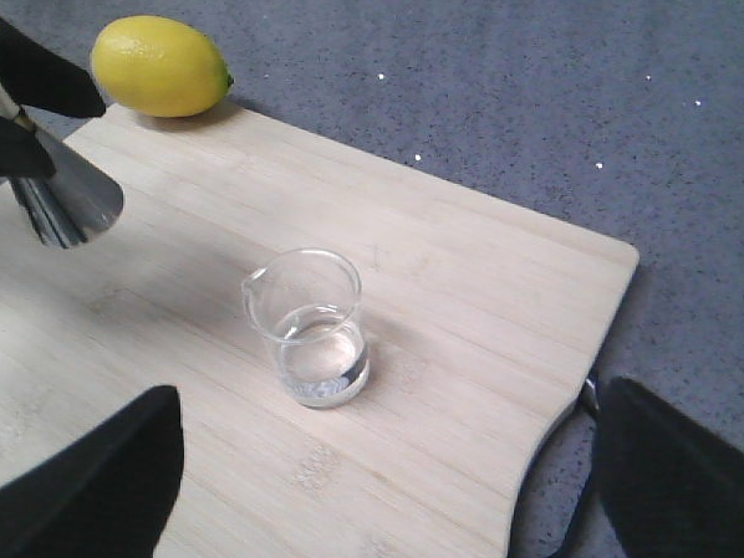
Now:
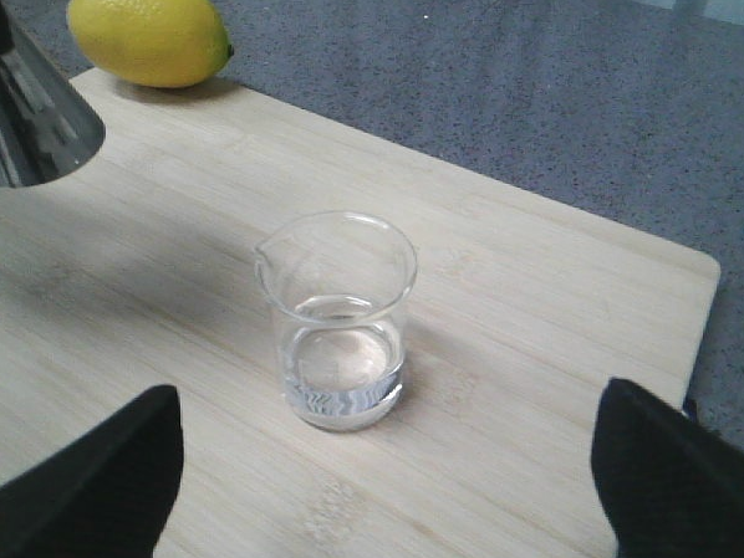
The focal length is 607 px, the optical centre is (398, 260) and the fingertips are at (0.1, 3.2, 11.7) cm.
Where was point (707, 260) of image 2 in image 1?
[628, 250]
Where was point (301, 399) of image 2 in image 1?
[292, 386]
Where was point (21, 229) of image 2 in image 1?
[79, 257]
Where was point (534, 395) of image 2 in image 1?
[469, 373]
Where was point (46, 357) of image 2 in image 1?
[107, 361]
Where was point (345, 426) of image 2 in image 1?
[325, 404]
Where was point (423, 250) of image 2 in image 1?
[392, 255]
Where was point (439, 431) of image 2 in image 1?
[396, 405]
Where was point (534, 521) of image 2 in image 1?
[460, 469]
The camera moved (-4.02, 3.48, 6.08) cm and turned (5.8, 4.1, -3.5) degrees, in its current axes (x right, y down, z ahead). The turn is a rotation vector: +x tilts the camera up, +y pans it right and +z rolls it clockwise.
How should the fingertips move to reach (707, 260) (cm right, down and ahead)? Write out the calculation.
Match in image 1: (628, 250)
Lens distortion: small
Corrected for the turn = (628, 250) rotated by (-5.8, -4.1, 3.5) degrees = (579, 324)
Shift in x = 579 - 707 = -128 px
Pixels from centre = 579 - 398 = 181 px
Depth = (focal length * move right - pixels from centre * move ahead) / shift = (607 * (-4.02) - 181 * 6.08) / (-128) = (-2440.14 - 1100.48) / (-128) = -3540.62 / (-128) = 27.7 cm
Right of the camera = (x - centre x) * depth / focal length = (707 - 398) * 27.7 / 607 = 14.1 cm
Down from the camera = (y - centre y) * depth / focal length = (260 - 260) * 27.7 / 607 = 0.0 cm
From the fingertips = (right, down, depth) - fingertips = (14.1, 0.0, 27.7) - (0.1, 3.2, 11.7) = (14.0, -3.2, 16.0) cm
Would the fingertips close on that exact spot? no
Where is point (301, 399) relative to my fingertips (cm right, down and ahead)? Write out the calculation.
Match in image 1: (292, 386)
Lens distortion: small
Corrected for the turn = (292, 386) rotated by (-5.8, -4.1, 3.5) degrees = (233, 446)
Shift in x = 233 - 301 = -68 px
Pixels from centre = 233 - 398 = -165 px
Depth = (focal length * move right - pixels from centre * move ahead) / shift = (607 * (-4.02) - (-165) * 6.08) / (-68) = (-2440.14 - (-1003.2)) / (-68) = -1436.94 / (-68) = 21.1 cm
Right of the camera = (x - centre x) * depth / focal length = (301 - 398) * 21.1 / 607 = -3.4 cm
Down from the camera = (y - centre y) * depth / focal length = (399 - 260) * 21.1 / 607 = 4.8 cm
From the fingertips = (right, down, depth) - fingertips = (-3.4, 4.8, 21.1) - (0.1, 3.2, 11.7) = (-3.5, 1.6, 9.4) cm
Would the fingertips close on that exact spot? no
